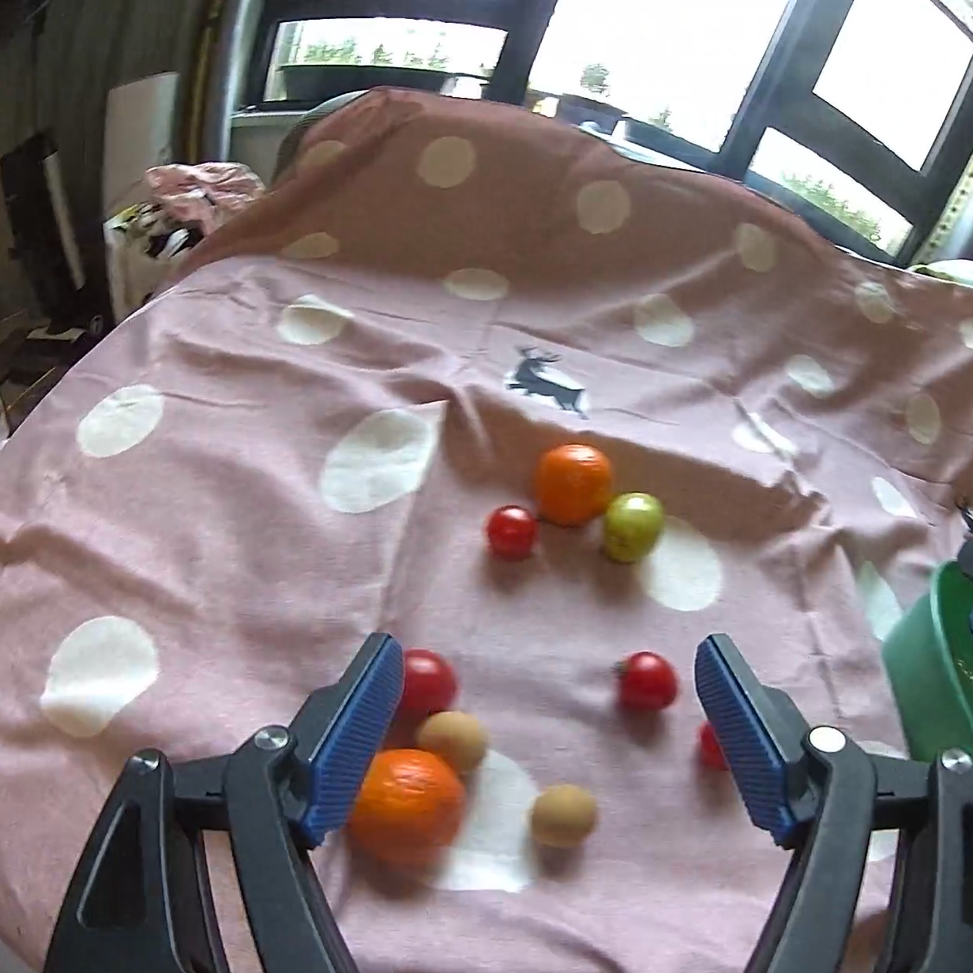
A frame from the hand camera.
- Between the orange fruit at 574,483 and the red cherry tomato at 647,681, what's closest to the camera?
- The nearer one is the red cherry tomato.
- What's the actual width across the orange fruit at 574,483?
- 4.2cm or so.
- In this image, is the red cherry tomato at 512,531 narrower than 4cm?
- yes
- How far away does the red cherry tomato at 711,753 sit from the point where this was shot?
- About 19.5cm from the camera.
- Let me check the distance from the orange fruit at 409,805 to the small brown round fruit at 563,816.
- roughly 5.6cm
